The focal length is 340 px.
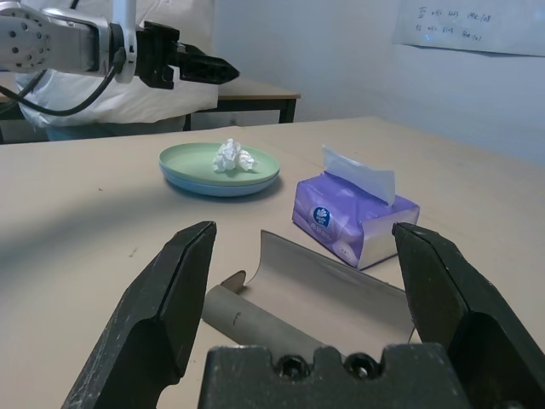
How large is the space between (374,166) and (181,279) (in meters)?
0.66

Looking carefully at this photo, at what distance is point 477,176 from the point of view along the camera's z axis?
729 mm

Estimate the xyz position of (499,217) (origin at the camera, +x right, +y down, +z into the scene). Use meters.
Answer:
(0.372, 0.021, 0.537)

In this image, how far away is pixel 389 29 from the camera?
1623 millimetres

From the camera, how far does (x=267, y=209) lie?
46.6cm

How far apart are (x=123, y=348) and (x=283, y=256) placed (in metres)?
0.24

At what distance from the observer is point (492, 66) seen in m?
1.33

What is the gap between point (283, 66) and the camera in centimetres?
224.6

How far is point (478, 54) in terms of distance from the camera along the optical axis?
4.450 ft

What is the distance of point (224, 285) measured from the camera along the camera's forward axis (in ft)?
0.92

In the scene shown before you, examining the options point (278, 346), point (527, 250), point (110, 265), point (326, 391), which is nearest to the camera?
point (326, 391)

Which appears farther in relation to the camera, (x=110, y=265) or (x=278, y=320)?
(x=110, y=265)

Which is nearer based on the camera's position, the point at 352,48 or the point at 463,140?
the point at 463,140

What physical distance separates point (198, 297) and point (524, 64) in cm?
160.6

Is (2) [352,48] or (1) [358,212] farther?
(2) [352,48]

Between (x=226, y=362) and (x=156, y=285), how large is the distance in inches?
1.37

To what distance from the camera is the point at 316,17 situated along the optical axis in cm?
194.9

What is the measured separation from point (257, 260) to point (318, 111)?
1.87 m

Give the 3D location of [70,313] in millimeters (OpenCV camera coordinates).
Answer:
(-156, 86, 260)

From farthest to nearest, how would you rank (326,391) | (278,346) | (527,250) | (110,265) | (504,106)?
(504,106), (527,250), (110,265), (278,346), (326,391)

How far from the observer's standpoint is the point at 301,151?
73.9 cm

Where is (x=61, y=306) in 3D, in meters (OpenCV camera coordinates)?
(-0.166, 0.081, 0.265)

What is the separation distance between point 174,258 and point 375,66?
1.88 m
